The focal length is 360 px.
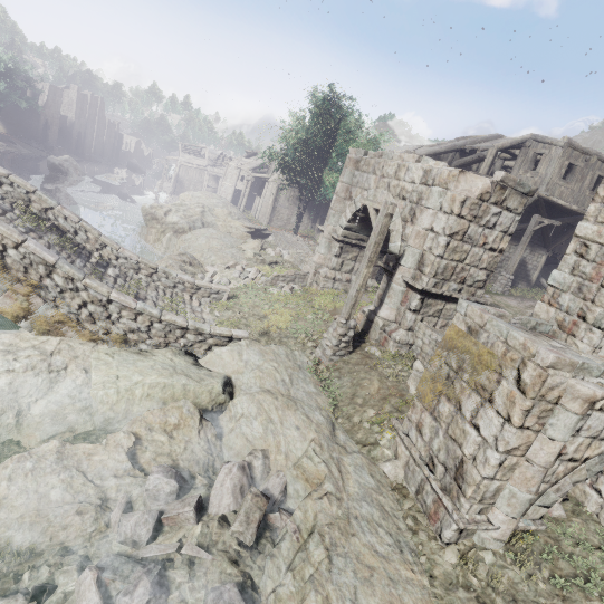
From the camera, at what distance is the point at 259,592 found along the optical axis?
17.7ft

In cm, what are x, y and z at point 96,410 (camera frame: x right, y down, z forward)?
(-452, 236, 791)

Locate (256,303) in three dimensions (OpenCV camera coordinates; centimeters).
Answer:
(-185, 1, 1441)

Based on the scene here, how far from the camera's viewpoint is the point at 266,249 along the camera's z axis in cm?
2275

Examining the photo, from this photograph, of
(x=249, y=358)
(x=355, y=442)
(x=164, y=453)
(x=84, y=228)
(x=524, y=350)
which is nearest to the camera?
(x=524, y=350)

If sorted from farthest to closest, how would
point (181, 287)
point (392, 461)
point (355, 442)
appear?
1. point (181, 287)
2. point (355, 442)
3. point (392, 461)

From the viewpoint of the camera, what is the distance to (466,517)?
5.92m

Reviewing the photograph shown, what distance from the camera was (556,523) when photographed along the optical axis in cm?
644

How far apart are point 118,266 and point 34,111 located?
67173mm

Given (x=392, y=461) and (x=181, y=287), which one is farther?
(x=181, y=287)

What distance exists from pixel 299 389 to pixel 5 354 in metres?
6.86

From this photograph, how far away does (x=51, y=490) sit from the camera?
6.02 meters

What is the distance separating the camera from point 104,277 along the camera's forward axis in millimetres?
11227

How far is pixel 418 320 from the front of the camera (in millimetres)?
11341

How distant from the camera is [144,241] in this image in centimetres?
2372

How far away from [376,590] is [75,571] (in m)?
4.37

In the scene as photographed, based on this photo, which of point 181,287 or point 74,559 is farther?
point 181,287

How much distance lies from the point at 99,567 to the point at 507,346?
681 centimetres

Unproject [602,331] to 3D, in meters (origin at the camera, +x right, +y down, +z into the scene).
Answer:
(5.51, 0.52, 6.64)

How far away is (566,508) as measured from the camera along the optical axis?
665 cm

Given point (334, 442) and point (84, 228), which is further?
point (84, 228)

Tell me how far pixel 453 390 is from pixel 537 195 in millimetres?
18051

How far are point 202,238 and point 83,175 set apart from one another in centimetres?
3363
